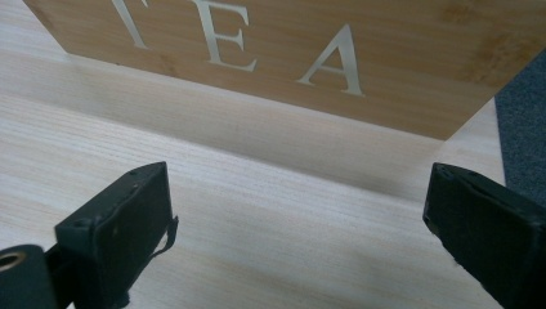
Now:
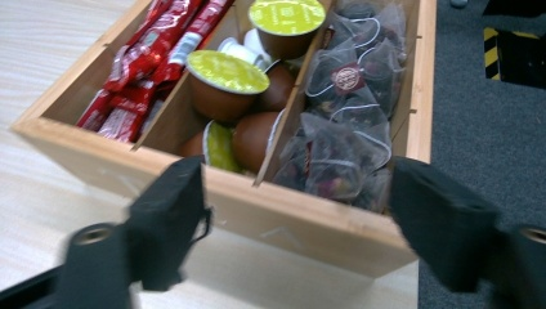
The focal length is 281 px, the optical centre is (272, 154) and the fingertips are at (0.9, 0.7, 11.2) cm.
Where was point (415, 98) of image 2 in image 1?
out of view
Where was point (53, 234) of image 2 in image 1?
[27, 103]
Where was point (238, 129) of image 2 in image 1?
out of view
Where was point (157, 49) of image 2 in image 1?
out of view
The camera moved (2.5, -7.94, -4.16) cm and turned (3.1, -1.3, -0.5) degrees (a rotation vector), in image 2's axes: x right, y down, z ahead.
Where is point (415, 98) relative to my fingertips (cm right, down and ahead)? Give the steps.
In image 1: out of view, so can't triangulate
Depth by eye ≈ 16.5 cm
Right of the camera = (x - centre x) × depth / focal length = (415 - 272) × 16.5 / 281 = 8.4 cm
Down from the camera = (y - centre y) × depth / focal length = (98 - 154) × 16.5 / 281 = -3.3 cm
From the fingertips = (right, down, depth) - fingertips = (8.4, -3.3, 16.5) - (0.9, 0.7, 11.2) = (7.5, -4.0, 5.3) cm
Between the fingers? no
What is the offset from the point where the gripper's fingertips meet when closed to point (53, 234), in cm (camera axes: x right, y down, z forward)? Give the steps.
In image 1: (27, 103)
Lens distortion: small
With the camera's turn undone = (27, 103) rotated by (-3.1, 1.3, 0.5) degrees = (40, 117)
Disparity in y = 117 - 234 = -117 px
Pixels from centre = 117 - 154 = -37 px
Depth = (focal length × move down - pixels from centre × move ahead) / disparity = (281 × (-7.94) - (-37) × (-4.16)) / (-117) = (-2231.14 - 153.92) / (-117) = -2385.06 / (-117) = 20.4 cm
Right of the camera ≈ -16.1 cm
Down from the camera ≈ 5.9 cm
From the fingertips = (right, down, depth) - fingertips = (-16.1, 5.9, 20.4) - (0.9, 0.7, 11.2) = (-17.0, 5.2, 9.2) cm
Between the fingers? no
